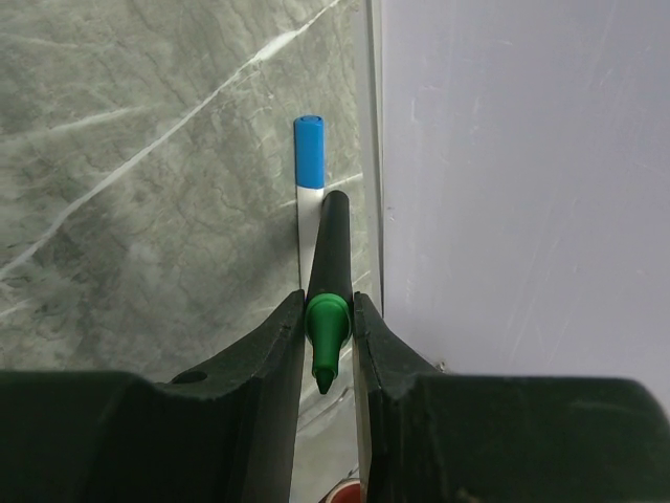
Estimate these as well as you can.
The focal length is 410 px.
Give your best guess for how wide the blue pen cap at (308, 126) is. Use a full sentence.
A grasp on the blue pen cap at (308, 126) requires a jaw opening of about 1.3cm.

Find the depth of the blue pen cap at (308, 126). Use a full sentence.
The distance between the lens and the blue pen cap at (308, 126) is 17.5cm.

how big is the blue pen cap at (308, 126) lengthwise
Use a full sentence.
In real life, the blue pen cap at (308, 126) is about 3.3cm long.

